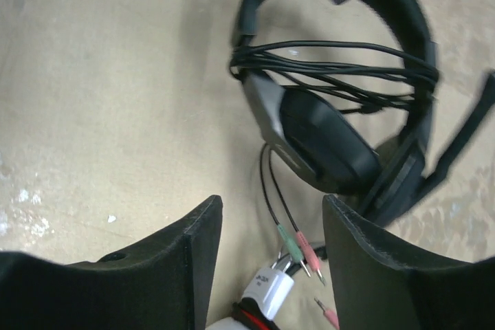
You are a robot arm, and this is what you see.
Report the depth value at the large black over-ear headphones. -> About 191 millimetres
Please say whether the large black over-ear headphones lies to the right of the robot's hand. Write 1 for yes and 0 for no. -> 1
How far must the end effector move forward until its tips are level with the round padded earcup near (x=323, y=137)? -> About 46 millimetres
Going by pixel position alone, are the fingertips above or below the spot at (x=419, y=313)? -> Above
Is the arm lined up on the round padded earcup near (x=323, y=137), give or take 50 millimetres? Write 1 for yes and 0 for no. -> 1
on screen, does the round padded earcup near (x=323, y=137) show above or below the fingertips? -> Above
